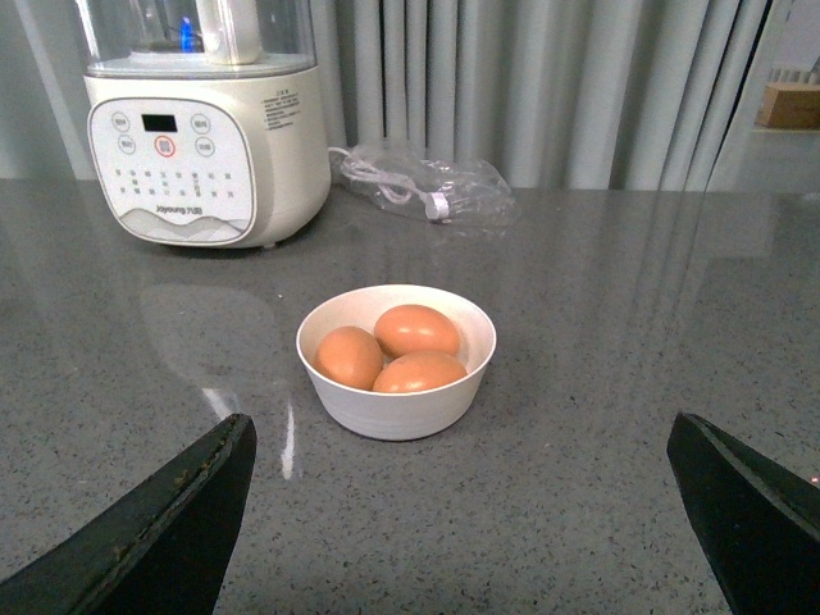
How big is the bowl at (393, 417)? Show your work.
Real size ≈ 11.0 cm
Edge pixels: (303, 362), (487, 362)
Apparent size = 487 - 303 = 184 px
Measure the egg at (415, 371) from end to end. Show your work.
Real size ≈ 4.9 cm
Edge pixels: (378, 375), (462, 367)
Apparent size = √((462 - 378)² + (375 - 367)²) = 84 px
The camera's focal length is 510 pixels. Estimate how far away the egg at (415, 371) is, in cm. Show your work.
Distance = focal length × real size / apparent size = 510 × 4.9 / 84 = 29.8 cm
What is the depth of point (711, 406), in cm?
32.2
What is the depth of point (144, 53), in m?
0.472
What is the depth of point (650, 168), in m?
0.709
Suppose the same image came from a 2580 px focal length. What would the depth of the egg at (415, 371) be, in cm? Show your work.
Distance = focal length × real size / apparent size = 2580 × 4.9 / 84 = 150.5 cm
